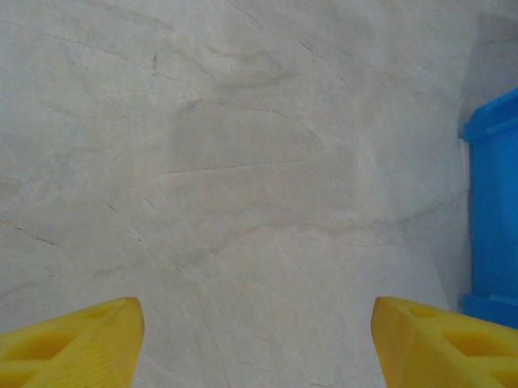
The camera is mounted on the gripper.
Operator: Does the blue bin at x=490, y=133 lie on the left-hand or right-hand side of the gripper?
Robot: Right, that's it.
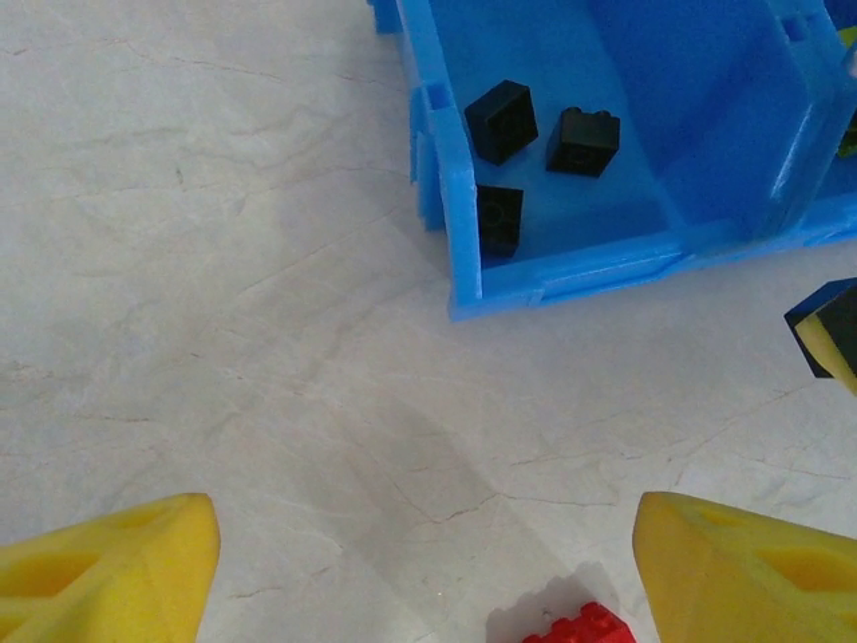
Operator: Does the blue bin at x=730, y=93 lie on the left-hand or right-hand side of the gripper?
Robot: Right, that's it.
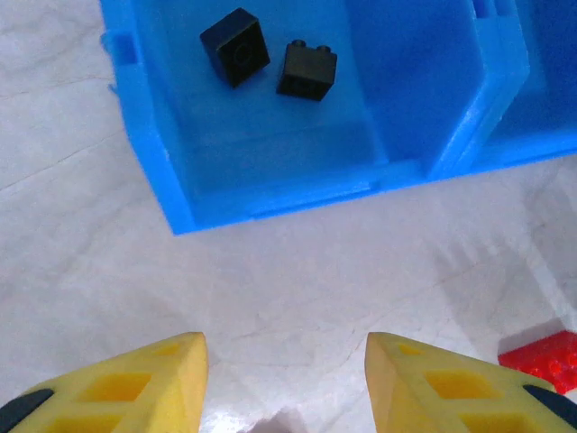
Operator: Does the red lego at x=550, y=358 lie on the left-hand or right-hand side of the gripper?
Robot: Right, that's it.
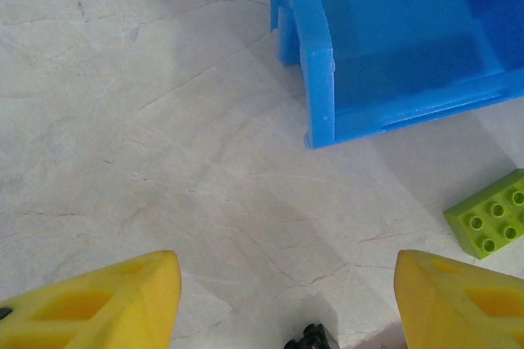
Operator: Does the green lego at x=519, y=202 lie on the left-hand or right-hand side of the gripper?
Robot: Right, that's it.
